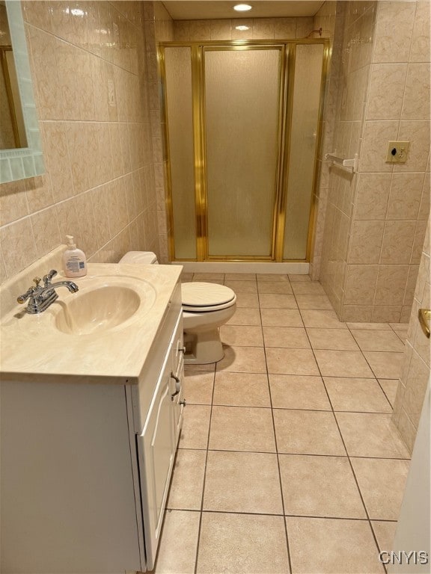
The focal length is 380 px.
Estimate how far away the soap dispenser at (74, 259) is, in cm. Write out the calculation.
Opposite edges: (72, 235), (75, 278)
Actual size ≈ 15.2 cm
Size in the image = √((75 - 72)² + (278 - 235)²) = 43 px
Distance from the camera = focal length × actual size / size in the image = 380 × 15.2 / 43 = 134.3 cm
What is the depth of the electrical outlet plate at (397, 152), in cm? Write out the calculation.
Opposite edges: (387, 152), (408, 152)
Actual size ≈ 12.6 cm
Size in the image = 408 - 387 = 21 px
Distance from the camera = focal length × actual size / size in the image = 380 × 12.6 / 21 = 228.0 cm
